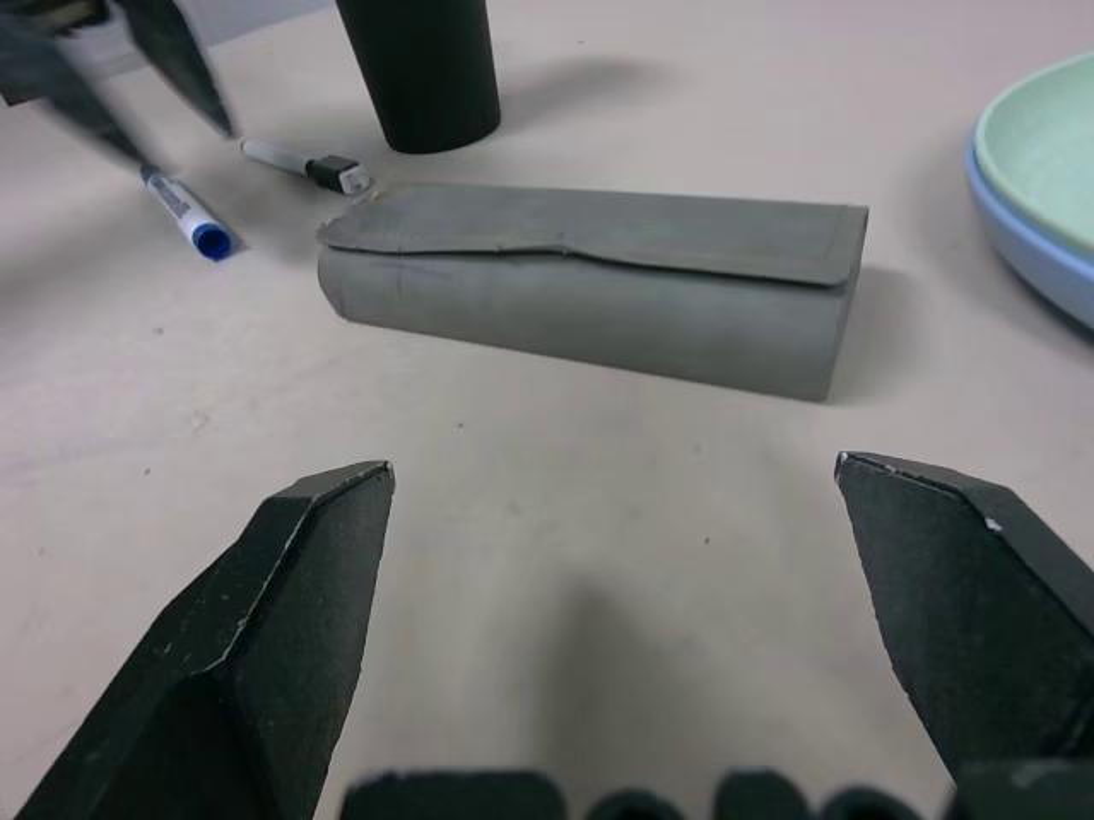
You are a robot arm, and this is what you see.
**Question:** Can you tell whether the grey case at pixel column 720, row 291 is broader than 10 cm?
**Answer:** Nope.

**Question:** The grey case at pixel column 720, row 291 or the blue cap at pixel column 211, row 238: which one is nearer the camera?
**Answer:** The grey case.

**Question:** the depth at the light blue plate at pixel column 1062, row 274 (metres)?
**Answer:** 0.143 m.

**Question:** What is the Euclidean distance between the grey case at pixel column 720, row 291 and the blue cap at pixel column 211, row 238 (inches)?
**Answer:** 8.6 in.

